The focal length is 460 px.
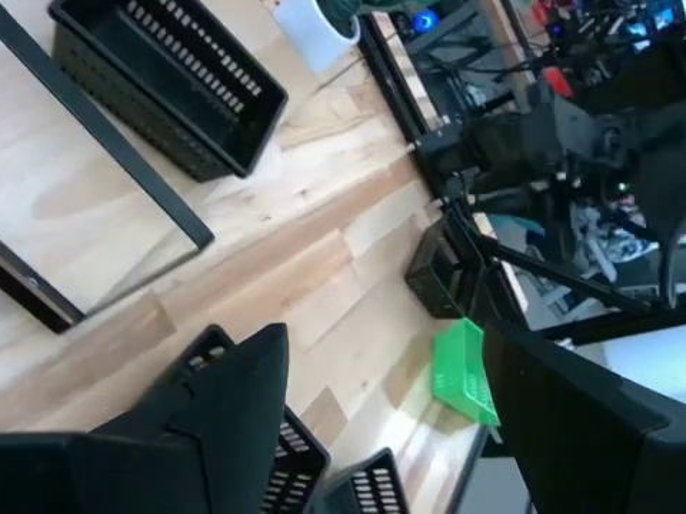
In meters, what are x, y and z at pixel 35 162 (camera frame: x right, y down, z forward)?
(-0.194, -0.060, 0.289)

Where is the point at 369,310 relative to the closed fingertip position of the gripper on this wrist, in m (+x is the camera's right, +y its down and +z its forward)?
(0.023, 0.046, 0.465)

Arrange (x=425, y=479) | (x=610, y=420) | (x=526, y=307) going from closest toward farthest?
(x=610, y=420) → (x=425, y=479) → (x=526, y=307)

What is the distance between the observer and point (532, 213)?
433 mm

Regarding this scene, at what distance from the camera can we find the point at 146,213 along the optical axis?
0.338 metres

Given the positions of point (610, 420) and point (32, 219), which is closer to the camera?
point (610, 420)

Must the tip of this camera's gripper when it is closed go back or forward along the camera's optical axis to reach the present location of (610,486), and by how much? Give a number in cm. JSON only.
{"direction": "back", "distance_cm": 4.7}

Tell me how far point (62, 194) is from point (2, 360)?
10.8 cm

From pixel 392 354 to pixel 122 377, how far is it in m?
0.337

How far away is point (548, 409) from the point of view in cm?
7.7

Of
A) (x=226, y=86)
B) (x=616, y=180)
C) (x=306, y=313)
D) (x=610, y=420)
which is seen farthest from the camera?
(x=306, y=313)

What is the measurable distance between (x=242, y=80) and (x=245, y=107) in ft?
0.081

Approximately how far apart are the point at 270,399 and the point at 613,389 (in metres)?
0.059

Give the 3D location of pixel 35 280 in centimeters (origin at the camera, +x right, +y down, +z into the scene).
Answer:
(-18.2, 1.4, 27.1)

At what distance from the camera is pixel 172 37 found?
1.289ft

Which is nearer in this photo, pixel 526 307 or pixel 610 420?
pixel 610 420

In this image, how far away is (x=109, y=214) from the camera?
0.316 m

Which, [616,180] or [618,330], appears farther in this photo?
[618,330]

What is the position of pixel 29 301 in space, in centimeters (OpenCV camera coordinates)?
(-20.3, 2.9, 29.6)

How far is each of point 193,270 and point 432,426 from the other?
14.77 inches

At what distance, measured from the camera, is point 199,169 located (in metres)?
0.405

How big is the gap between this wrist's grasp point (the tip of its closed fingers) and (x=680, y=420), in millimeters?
60

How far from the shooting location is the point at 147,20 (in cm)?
38.4

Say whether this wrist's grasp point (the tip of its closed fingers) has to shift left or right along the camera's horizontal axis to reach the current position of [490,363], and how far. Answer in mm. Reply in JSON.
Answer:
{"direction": "right", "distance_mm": 22}

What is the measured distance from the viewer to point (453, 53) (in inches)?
95.34

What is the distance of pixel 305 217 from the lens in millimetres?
539

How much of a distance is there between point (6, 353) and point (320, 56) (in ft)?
1.575
